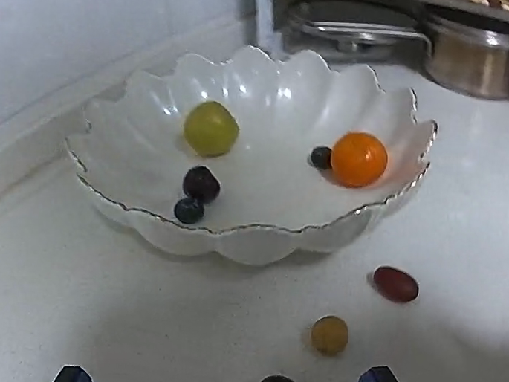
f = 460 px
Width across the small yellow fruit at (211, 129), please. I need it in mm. 44 mm
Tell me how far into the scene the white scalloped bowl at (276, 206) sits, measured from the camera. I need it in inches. 13.7 in
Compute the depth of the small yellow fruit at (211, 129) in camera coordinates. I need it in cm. 37.9 cm
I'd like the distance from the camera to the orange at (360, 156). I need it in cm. 33.4 cm
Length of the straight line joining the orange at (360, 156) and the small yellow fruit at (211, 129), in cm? 12.7 cm
